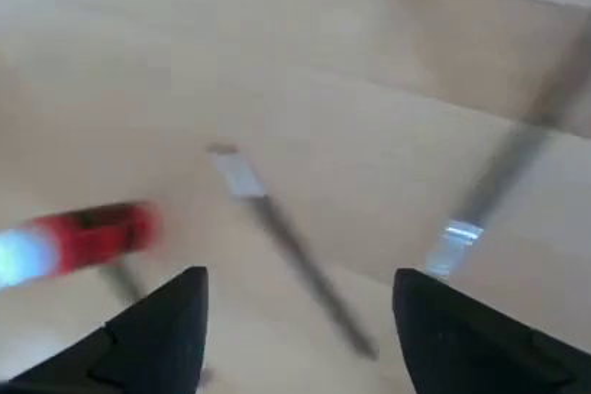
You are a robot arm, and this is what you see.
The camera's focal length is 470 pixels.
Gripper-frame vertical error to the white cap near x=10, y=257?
1.7in down.
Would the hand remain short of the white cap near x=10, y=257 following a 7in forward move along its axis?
No.
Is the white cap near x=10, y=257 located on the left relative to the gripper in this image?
Yes.
